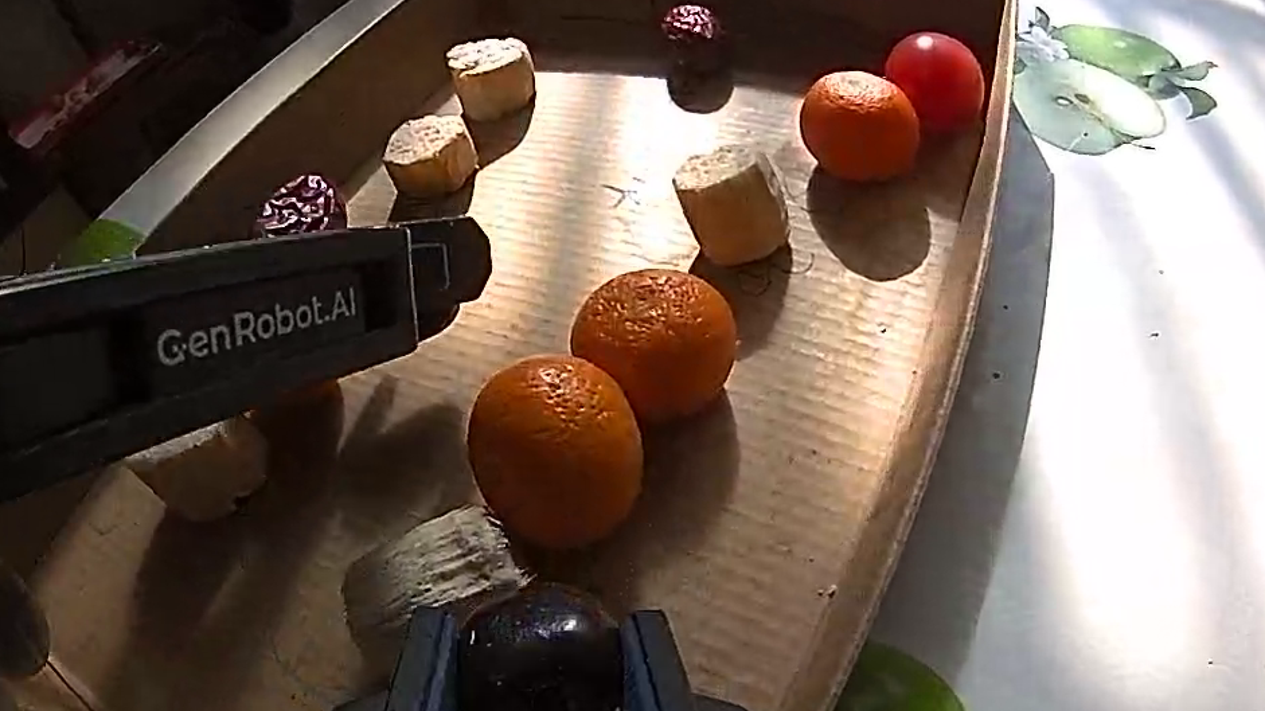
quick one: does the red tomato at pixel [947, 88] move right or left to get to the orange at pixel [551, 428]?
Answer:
Left
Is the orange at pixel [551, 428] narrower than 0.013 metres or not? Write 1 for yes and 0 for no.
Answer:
0
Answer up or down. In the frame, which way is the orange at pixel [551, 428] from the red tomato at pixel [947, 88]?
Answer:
Down
